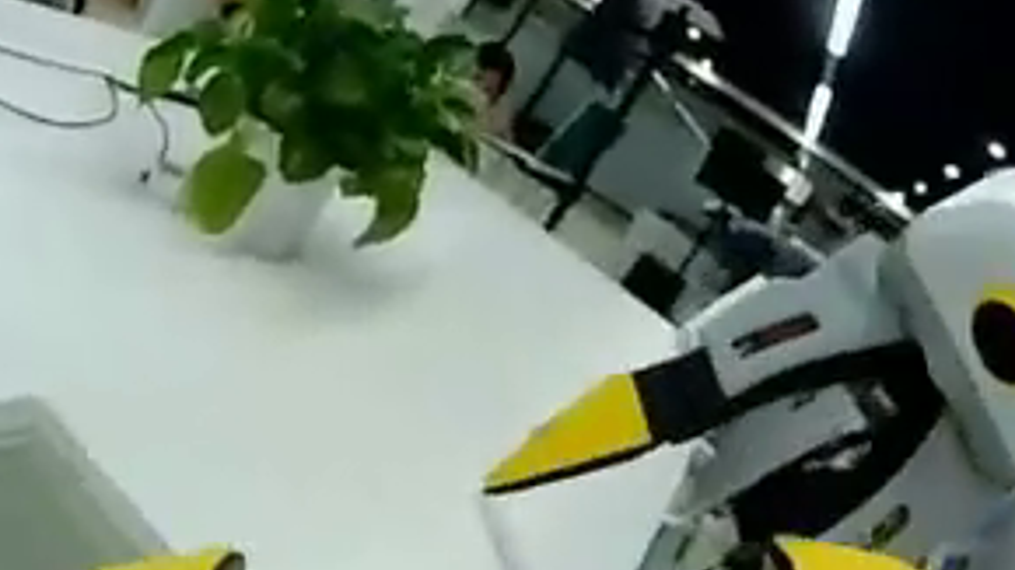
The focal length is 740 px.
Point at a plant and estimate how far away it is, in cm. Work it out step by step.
Location: (320, 68)
Edge pixels: (196, 221), (399, 18)
Size in pixels = √((399 − 196)² + (221 − 18)²) = 287 px
Real size ≈ 28.0 cm
Depth = focal length × real size / size in pixels = 740 × 28.0 / 287 = 72.2 cm
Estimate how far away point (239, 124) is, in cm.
66.6
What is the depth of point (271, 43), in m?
0.67
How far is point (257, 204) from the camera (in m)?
0.70
